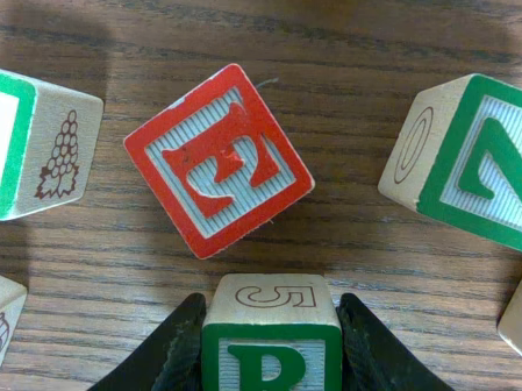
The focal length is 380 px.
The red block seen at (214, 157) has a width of 2.8 cm.
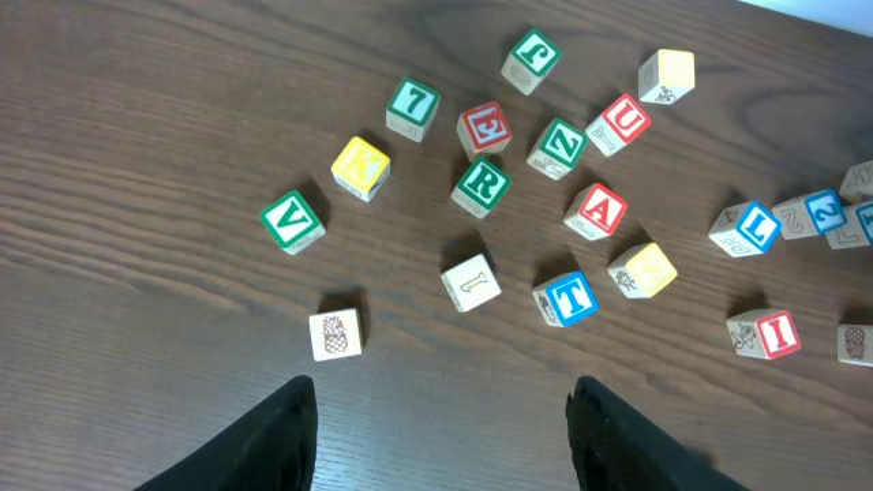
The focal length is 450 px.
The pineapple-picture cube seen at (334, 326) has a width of 3.2 cm.
